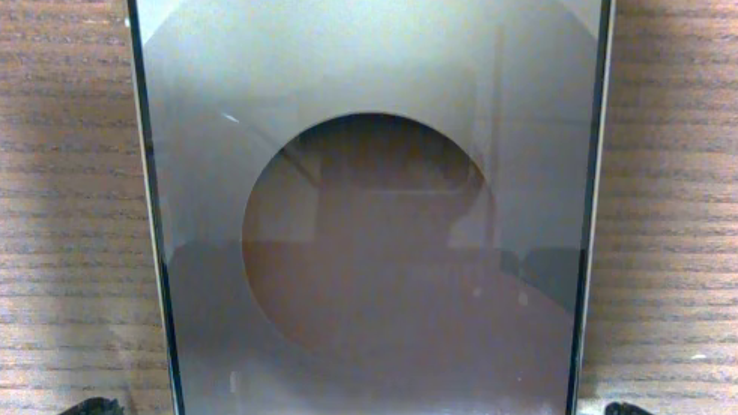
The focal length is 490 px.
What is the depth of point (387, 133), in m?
0.083
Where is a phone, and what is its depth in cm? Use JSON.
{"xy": [369, 119], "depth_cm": 8.2}
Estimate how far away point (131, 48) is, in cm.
8.3
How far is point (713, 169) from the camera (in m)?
0.092
